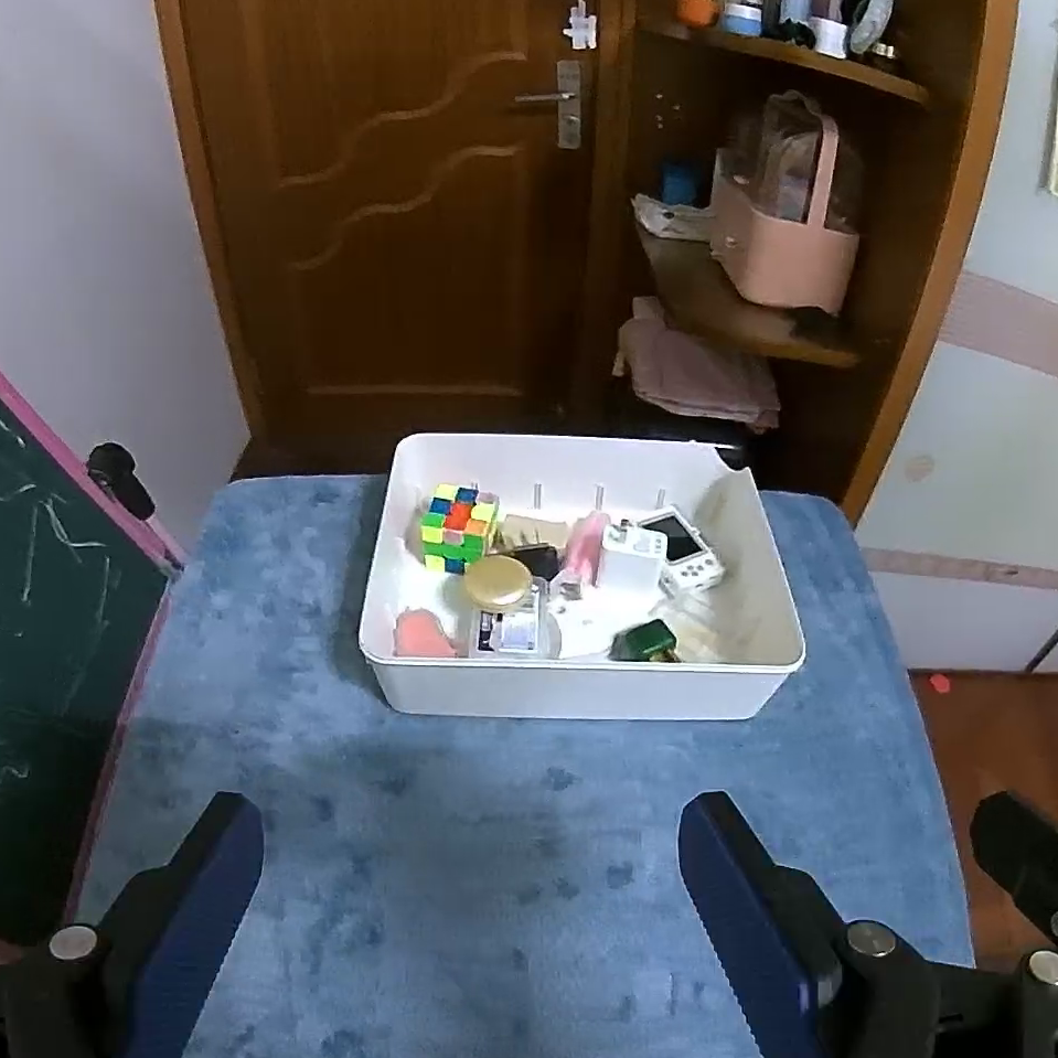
**the colourful cube at (459, 522) how wide
[millimeters]**
60mm

**From this vantage point, how far off is the gold round lid at (495, 581), in millimeters?**
501mm

